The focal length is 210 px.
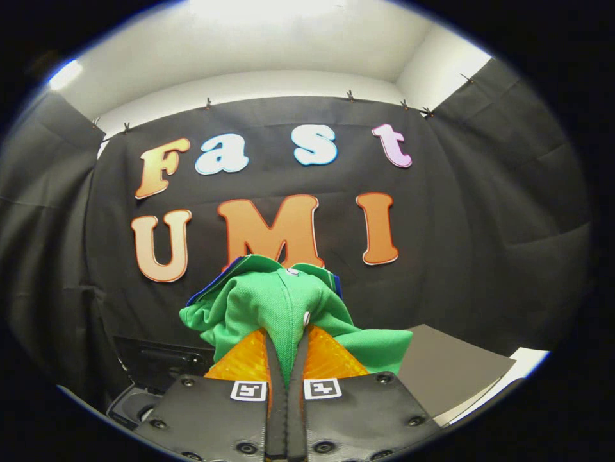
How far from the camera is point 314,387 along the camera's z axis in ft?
0.190

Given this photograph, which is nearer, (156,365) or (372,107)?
(156,365)

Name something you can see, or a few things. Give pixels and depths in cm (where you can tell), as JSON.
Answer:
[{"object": "dark appliance", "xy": [154, 378]}, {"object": "grey panel", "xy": [448, 372]}, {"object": "green garment", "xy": [272, 304], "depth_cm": 12.5}]

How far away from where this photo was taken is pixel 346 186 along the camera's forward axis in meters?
0.817

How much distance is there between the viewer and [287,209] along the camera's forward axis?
773 millimetres

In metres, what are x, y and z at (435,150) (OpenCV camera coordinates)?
(0.713, -0.506, 0.911)

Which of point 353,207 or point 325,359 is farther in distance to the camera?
point 353,207

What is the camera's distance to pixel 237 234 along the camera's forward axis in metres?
0.738

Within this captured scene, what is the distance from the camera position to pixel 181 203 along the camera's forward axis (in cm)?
75.3

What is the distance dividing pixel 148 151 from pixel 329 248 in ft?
3.562

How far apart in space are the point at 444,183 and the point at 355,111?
2.075 ft

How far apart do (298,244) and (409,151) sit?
0.763 metres

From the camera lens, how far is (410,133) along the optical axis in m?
0.939

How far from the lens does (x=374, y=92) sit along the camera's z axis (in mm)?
1095

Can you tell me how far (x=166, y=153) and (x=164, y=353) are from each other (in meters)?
1.006

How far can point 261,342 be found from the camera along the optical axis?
0.104 m

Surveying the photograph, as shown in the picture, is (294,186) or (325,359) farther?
(294,186)

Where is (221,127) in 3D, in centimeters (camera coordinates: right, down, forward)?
(-41.6, -60.7, 87.4)
